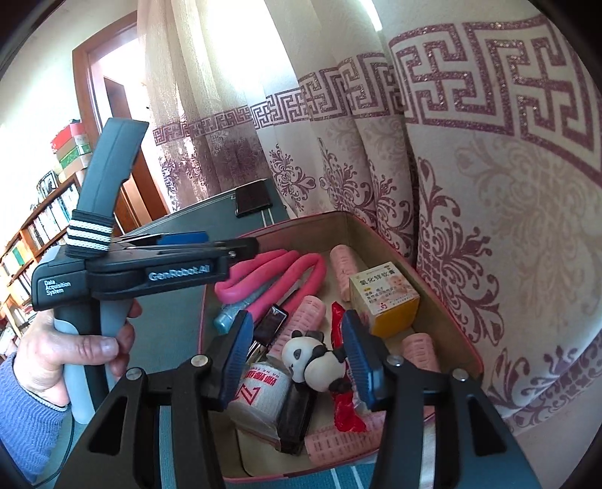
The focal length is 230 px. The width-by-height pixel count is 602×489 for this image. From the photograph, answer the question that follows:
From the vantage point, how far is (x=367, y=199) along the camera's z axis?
0.222 metres

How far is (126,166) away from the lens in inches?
3.68

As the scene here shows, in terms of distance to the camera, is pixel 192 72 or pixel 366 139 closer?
pixel 366 139

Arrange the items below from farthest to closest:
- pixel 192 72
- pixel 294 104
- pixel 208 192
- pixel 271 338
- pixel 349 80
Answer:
pixel 208 192 > pixel 192 72 > pixel 294 104 > pixel 271 338 > pixel 349 80

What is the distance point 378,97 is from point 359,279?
149mm

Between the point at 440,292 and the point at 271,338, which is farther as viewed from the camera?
the point at 271,338

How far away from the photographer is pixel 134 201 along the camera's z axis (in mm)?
1304

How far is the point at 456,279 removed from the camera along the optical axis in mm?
116

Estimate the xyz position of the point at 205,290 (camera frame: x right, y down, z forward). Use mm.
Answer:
(-86, 32, 202)

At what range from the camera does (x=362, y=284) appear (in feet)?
0.628

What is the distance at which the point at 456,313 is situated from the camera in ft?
0.409

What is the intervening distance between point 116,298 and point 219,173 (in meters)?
0.580

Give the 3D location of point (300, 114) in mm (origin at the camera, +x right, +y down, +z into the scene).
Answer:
(4, -195, 275)

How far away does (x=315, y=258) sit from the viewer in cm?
25.4

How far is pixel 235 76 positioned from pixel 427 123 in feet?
1.934

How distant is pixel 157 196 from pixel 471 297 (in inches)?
109.23

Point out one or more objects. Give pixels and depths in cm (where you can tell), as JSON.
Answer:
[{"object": "bookshelf", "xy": [34, 233]}, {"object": "red-rimmed cardboard box", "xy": [443, 325], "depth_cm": 14.3}, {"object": "yellow carton", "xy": [384, 301], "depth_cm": 17.2}, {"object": "panda figurine", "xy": [316, 361], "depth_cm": 13.0}]

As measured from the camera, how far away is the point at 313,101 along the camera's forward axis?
0.186m
